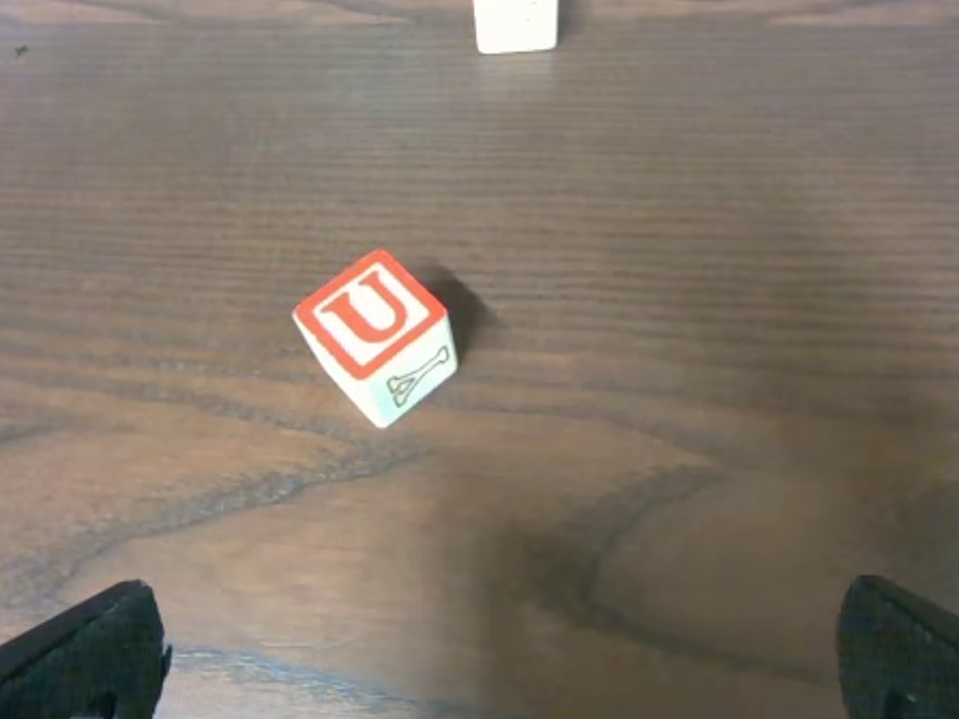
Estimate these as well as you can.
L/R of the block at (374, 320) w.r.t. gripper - left
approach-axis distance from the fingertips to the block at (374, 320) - 96 mm
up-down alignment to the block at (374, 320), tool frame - up 11 mm
